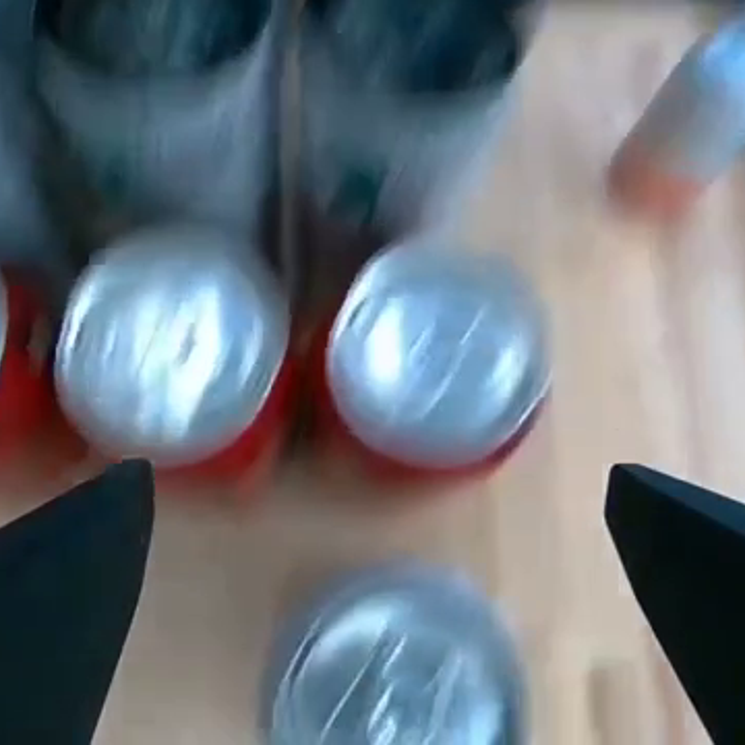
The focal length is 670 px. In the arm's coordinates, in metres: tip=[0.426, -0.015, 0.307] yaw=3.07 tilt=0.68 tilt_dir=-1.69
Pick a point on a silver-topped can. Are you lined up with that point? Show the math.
Silver-topped can: pixel (396, 661)
Where the gripper would land if lowered straight down: (332, 566)
Offset right in the picture ≈ 0.005 m
Offset up in the picture ≈ -0.031 m
Picture right, in the arm's axes = (cos(yaw), sin(yaw)) = (cos(3.07), sin(3.07)) = (-0.997, 0.072)
Picture up, in the arm's axes = (-sin(yaw), cos(yaw)) = (-0.072, -0.997)
Move = offset right * picture right + offset up * picture up = 0.005 * (-0.997, 0.072) + (-0.031) * (-0.072, -0.997) = (-0.003, 0.031) m
Target = tip + move = (0.426, -0.015) + (-0.003, 0.031) = (0.423, 0.016) m
Distance to move = sqrt((-0.003)^2 + 0.031^2) = 0.031 m
Lined up (within 0.02 m)? 0.031 >= 0.02, so no
